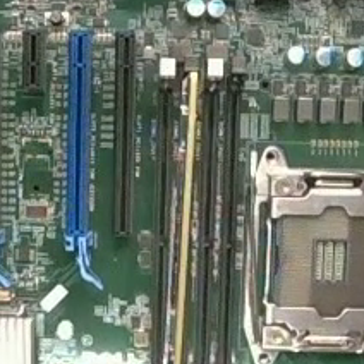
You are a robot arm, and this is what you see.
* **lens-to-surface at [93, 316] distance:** 0.314 meters
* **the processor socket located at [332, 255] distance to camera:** 0.316 meters
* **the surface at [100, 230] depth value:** 0.311 meters
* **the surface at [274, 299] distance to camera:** 0.315 meters
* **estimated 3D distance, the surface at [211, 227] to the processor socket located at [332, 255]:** 0.057 meters
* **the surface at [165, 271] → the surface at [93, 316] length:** 0.040 meters
